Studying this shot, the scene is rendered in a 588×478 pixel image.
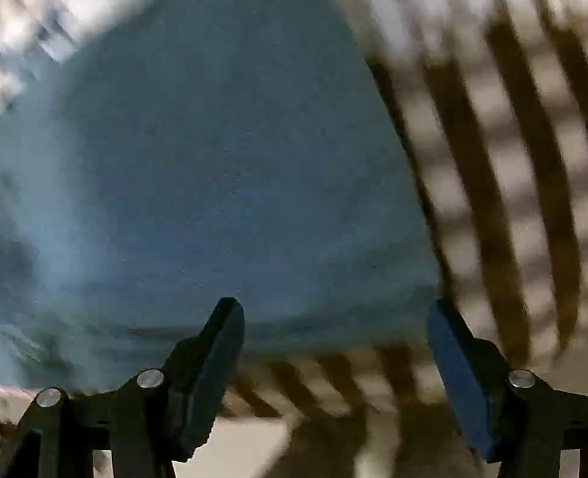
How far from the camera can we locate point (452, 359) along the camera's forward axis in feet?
0.31

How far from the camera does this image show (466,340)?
0.09 m

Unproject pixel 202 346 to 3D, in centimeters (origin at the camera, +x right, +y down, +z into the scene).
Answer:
(-2.6, 3.0, 9.6)

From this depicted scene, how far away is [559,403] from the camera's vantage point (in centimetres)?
5.9

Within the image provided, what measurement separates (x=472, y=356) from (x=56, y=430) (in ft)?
0.33

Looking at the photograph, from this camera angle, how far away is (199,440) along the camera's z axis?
75 millimetres

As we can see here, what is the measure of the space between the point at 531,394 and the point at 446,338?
3.9 cm

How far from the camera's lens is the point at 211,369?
9.3cm

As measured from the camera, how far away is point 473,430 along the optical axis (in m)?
0.07

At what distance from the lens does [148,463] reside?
54mm

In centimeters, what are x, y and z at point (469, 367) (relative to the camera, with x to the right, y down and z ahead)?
(4.3, 3.3, 8.1)

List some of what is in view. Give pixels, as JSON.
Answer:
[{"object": "pants", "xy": [194, 163]}]

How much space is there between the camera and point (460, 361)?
0.09 meters
